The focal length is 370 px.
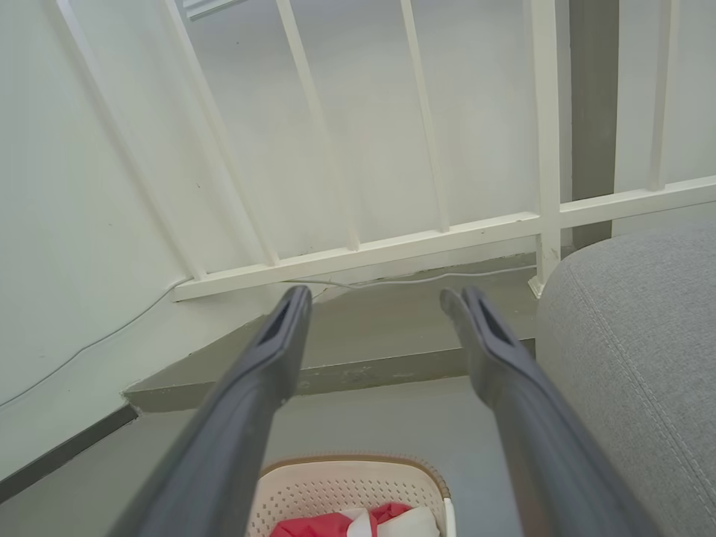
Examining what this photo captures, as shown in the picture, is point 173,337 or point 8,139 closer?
point 8,139

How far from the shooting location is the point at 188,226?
861 mm

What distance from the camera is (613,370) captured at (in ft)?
0.958

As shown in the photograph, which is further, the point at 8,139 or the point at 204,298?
the point at 204,298

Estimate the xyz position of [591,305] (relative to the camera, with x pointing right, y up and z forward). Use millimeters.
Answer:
(237, -37, 354)

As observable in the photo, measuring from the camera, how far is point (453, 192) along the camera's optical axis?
3.137 feet

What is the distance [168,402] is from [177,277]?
297 mm

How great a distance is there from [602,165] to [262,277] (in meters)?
0.843

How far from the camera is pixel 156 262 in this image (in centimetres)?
84.3

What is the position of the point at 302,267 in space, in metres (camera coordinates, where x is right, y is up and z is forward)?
(-0.121, 0.003, 0.806)

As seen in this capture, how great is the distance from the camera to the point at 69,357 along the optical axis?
2.560ft

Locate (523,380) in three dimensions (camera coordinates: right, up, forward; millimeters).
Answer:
(34, -23, 73)

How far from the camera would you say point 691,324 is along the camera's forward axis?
27.0 centimetres

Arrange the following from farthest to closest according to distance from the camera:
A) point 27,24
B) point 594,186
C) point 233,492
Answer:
point 594,186 > point 27,24 > point 233,492

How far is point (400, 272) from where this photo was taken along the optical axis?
102.6 cm

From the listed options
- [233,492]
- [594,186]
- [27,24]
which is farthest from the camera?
[594,186]

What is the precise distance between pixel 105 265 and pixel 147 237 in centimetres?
10.0

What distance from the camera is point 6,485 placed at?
29.57 inches

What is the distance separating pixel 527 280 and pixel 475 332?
826 mm

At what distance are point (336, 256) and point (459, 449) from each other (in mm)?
433

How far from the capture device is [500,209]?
95.8cm

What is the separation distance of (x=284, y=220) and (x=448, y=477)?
0.741m

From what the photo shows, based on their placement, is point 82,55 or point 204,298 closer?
point 82,55
